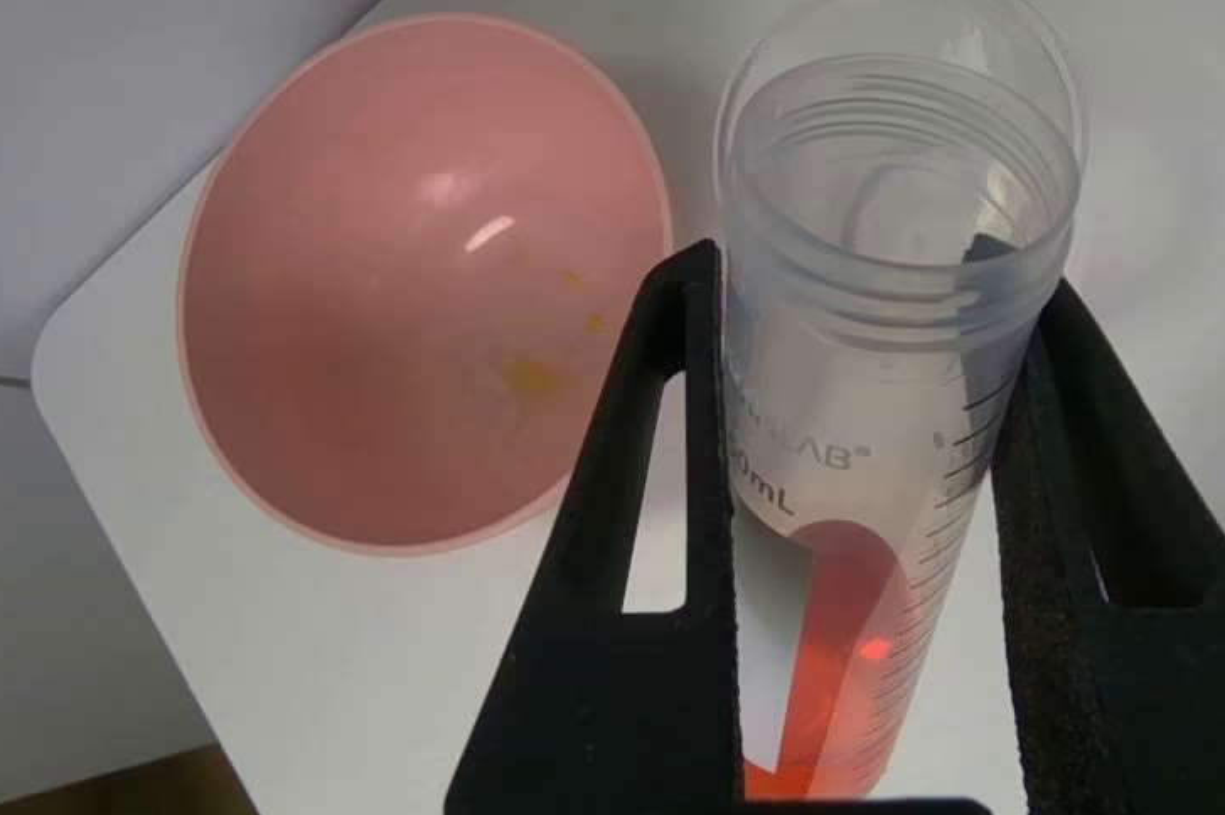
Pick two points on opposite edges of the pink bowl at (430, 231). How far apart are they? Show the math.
Real span ≈ 15.0 cm
Edge pixels: (298, 530), (521, 26)
Apparent span = √((521 - 298)² + (530 - 26)²) = 551 px
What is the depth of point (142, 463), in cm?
39.9
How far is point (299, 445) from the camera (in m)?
0.320
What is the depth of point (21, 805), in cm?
132.6
